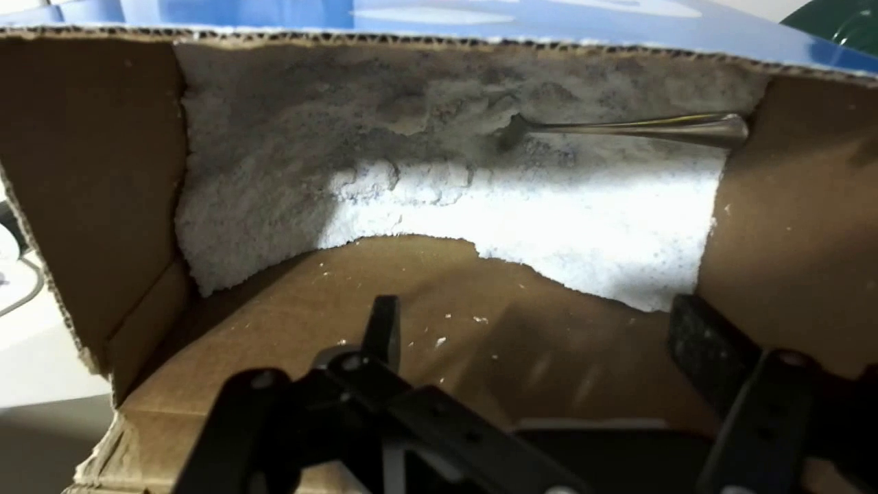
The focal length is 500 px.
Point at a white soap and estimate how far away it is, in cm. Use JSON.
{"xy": [439, 186], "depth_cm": 33.2}
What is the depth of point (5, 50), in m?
0.147
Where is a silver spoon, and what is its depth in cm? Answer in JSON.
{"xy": [645, 129], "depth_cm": 27.3}
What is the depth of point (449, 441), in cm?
8.3
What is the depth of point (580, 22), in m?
0.162
